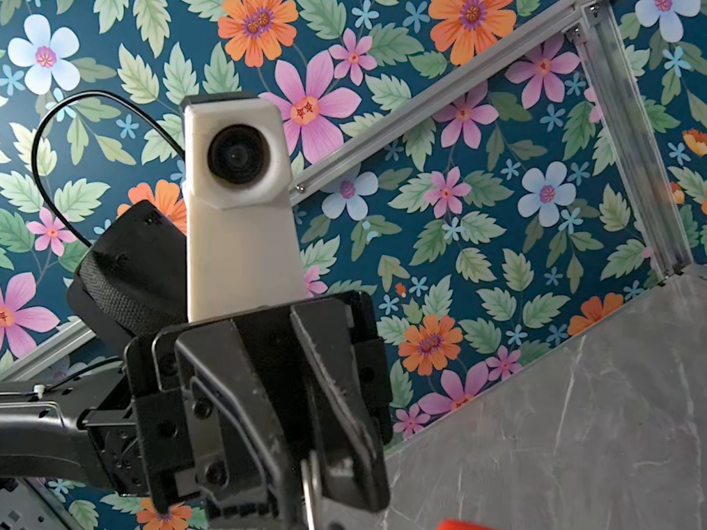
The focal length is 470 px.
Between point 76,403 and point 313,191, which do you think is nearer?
point 76,403

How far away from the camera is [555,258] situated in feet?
2.475

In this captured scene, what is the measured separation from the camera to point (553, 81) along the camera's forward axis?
688mm

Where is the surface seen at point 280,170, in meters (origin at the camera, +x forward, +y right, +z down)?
(0.167, -0.026, -0.031)

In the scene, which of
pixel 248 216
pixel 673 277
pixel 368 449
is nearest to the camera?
pixel 368 449

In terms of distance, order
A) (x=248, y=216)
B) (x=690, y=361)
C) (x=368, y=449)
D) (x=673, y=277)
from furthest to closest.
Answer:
(x=673, y=277) → (x=690, y=361) → (x=248, y=216) → (x=368, y=449)

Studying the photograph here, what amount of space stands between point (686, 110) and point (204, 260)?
0.662m

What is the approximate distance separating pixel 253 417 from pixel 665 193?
2.520 ft

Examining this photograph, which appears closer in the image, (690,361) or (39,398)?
(39,398)

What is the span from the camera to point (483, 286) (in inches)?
29.38

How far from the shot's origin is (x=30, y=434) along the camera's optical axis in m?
0.271

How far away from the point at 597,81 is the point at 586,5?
0.317ft

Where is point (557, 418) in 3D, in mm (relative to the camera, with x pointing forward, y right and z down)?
(604, 252, 181)

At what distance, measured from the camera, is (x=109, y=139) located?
1.993 ft

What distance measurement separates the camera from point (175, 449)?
6.63 inches

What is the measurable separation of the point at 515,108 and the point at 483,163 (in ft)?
0.263

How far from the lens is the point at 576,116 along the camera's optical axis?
0.706 meters

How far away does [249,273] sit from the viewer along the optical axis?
18.4cm

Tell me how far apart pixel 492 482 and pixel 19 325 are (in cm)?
67.2

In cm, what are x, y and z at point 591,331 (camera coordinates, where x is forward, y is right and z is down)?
(70.6, 34.0, 9.2)

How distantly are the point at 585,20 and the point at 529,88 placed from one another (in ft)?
0.316

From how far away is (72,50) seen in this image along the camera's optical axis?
0.578 metres

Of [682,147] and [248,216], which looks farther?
[682,147]
